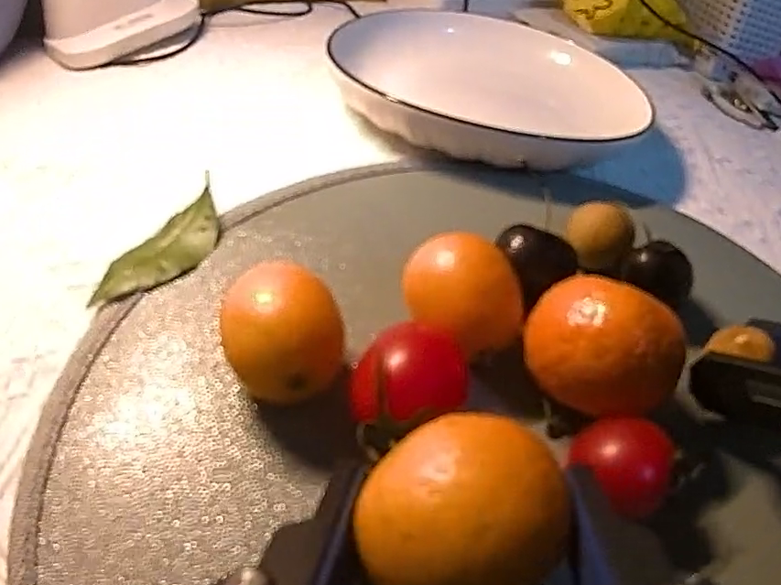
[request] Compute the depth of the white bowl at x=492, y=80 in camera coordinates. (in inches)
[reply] The depth is 12.1 in.
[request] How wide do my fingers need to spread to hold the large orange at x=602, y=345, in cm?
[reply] My estimate is 4.4 cm.
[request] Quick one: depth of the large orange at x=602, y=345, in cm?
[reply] Its depth is about 13.4 cm.
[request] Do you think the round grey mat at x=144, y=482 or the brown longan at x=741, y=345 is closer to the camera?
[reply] That's the round grey mat.
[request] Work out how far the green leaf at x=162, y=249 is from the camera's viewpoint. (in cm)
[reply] 17.1 cm or so.
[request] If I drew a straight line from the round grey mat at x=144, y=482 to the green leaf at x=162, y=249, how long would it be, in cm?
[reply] Somewhere around 8.7 cm.
